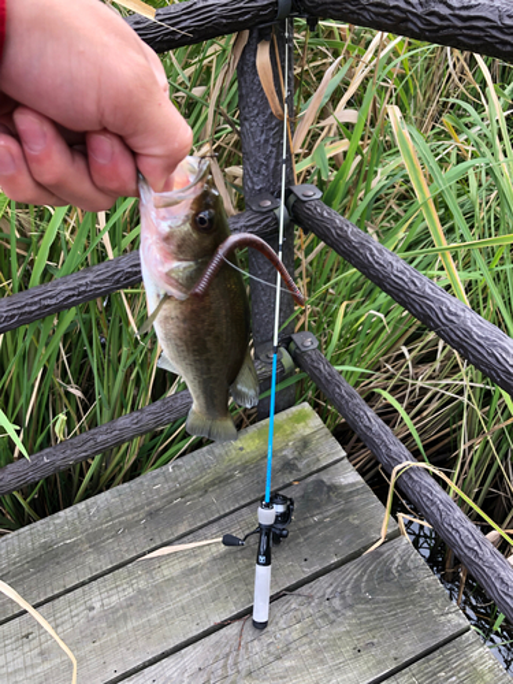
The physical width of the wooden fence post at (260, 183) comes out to 9.1 cm.
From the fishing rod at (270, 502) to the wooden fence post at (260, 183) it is 63.1 cm.
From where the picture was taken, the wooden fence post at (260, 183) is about 195.1 cm away.
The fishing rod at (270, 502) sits 181.9 cm from the camera.
